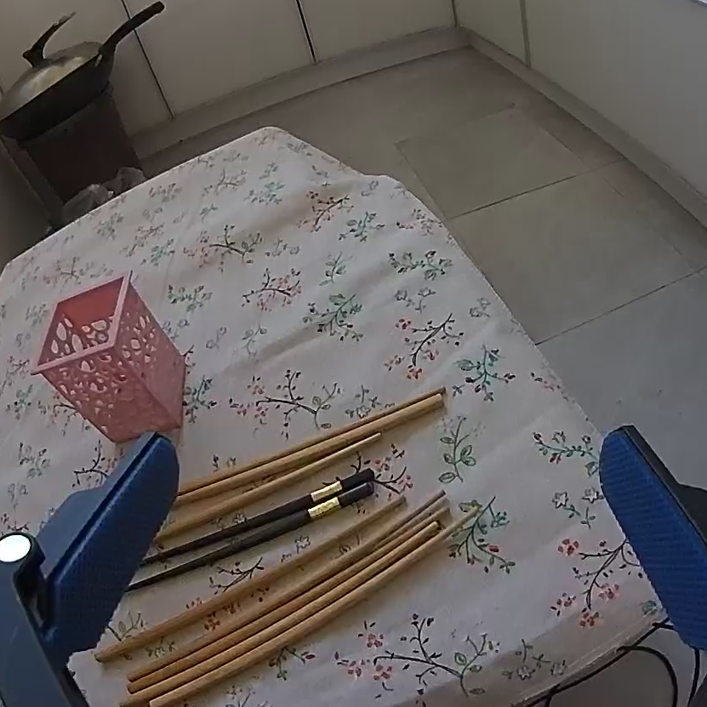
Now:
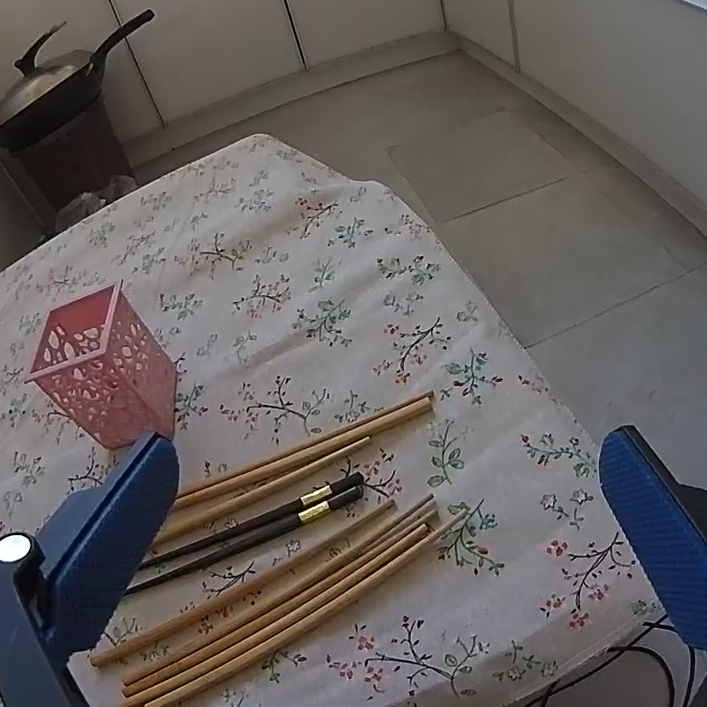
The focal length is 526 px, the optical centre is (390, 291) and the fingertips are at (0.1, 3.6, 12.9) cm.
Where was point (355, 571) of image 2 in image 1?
[365, 568]
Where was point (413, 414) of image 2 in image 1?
[424, 411]
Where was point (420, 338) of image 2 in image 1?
[432, 333]
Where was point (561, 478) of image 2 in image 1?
[573, 476]
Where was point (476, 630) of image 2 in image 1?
[487, 628]
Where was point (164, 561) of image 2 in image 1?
[170, 556]
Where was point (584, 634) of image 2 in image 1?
[594, 633]
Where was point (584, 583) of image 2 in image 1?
[595, 582]
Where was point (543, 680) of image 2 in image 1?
[552, 679]
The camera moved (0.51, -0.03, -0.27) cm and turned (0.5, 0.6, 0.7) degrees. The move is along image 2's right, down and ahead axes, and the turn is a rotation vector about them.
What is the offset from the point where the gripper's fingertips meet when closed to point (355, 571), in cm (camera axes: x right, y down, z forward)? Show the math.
In image 1: (365, 568)
Lens distortion: too large to triangulate
Depth by eye ≈ 27.1 cm
Right of the camera ≈ -2.0 cm
Down from the camera ≈ 16.0 cm
From the fingertips = (right, down, depth) − fingertips = (-2.0, 16.0, 27.1) − (0.1, 3.6, 12.9) = (-2.1, 12.4, 14.2) cm
Would closing now pinch that exact spot? no
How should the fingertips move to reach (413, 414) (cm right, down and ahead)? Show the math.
In image 1: (424, 411)
Lens distortion: small
Without the rotation = (424, 411) rotated by (-0.5, -0.6, -0.7) degrees = (420, 415)
Disparity in x = 420 − 413 = 7 px, too small to triangulate
Depth by eye ≈ 33.9 cm
Right of the camera ≈ 1.5 cm
Down from the camera ≈ 8.1 cm
From the fingertips = (right, down, depth) − fingertips = (1.5, 8.1, 33.9) − (0.1, 3.6, 12.9) = (1.4, 4.5, 21.0) cm
Would closing now pinch that exact spot? no
